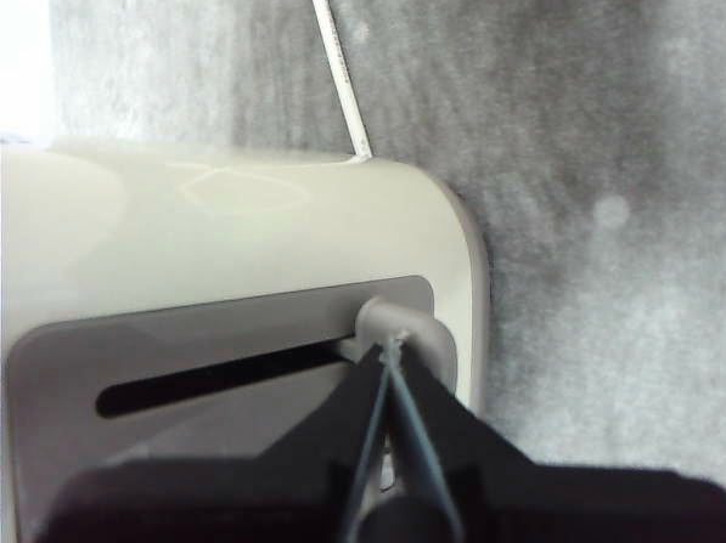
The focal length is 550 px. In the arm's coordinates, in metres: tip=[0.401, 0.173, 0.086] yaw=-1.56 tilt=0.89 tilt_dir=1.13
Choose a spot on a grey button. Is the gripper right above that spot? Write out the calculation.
Grey button: at (397, 324)
Going straight down, the gripper lands at: (590, 320)
Gap right in the picture ~ -0.016 m
Gap up in the picture ~ 0.004 m
Picture right, in the arm's axes = (cos(yaw), sin(yaw)) = (cos(-1.56), sin(-1.56)) = (0.011, -1.000)
Picture up, in the arm's axes = (-sin(yaw), cos(yaw)) = (1.000, 0.011)
Move = gap right * picture right + gap up * picture up = -0.016 * (0.011, -1.000) + 0.004 * (1.000, 0.011) = (0.004, 0.016) m
Goal = tip + move = (0.401, 0.173) + (0.004, 0.016) = (0.405, 0.189) m
Length of the move = sqrt(0.004**2 + 0.016**2) = 0.016 m
Lined up (within 0.02 m)? 0.016 < 0.02, so yes
